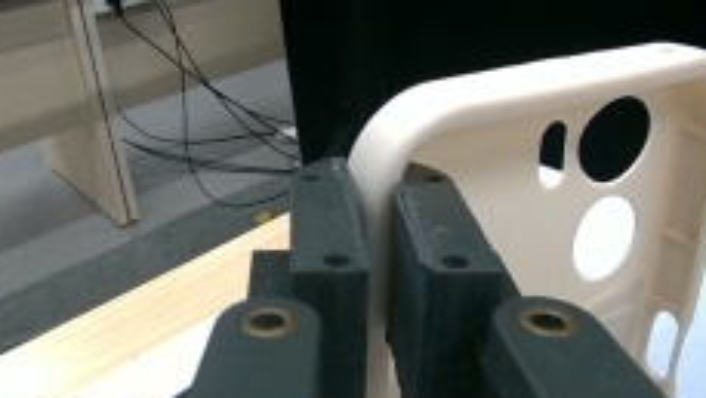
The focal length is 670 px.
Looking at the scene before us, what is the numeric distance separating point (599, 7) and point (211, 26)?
1.044 meters

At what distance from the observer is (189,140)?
7.556ft

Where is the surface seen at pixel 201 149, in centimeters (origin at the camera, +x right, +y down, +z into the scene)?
(-52.2, -17.1, 227.2)

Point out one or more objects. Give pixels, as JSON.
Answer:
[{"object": "case", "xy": [565, 183]}]

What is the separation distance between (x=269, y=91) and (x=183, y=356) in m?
2.012

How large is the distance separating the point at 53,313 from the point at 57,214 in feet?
1.615

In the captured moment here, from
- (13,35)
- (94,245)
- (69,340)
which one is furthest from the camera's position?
(94,245)

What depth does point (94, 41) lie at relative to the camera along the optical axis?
1.585 meters

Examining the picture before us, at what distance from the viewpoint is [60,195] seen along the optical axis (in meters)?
2.047

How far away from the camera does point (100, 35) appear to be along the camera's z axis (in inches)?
62.93

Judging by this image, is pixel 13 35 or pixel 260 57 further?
pixel 260 57

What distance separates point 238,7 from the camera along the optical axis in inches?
72.44

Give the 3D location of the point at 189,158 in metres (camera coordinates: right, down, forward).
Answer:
(-0.554, -0.136, 2.228)

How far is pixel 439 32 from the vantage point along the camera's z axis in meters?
1.431

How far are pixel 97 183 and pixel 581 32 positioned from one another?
1348mm

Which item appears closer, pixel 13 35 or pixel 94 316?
pixel 94 316

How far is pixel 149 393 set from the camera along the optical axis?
16.13 inches

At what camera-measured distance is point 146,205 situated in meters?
1.968
